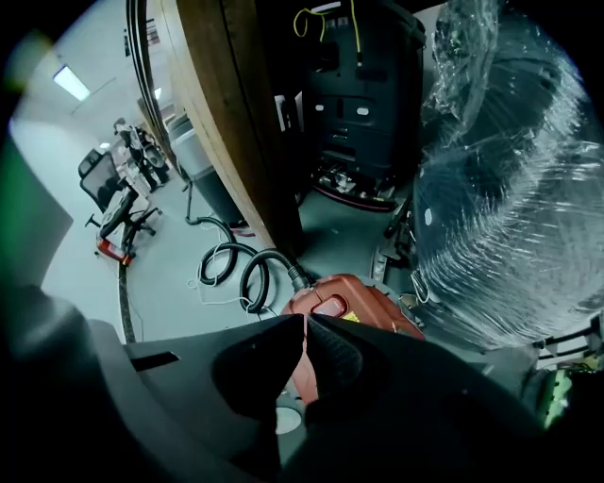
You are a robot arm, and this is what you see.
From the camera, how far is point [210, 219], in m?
0.990 metres
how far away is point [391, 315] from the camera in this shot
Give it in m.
0.192 metres
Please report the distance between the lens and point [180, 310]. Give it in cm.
67.8 centimetres
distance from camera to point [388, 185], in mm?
773 millimetres
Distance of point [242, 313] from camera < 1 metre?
yes
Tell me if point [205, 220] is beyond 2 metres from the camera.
no
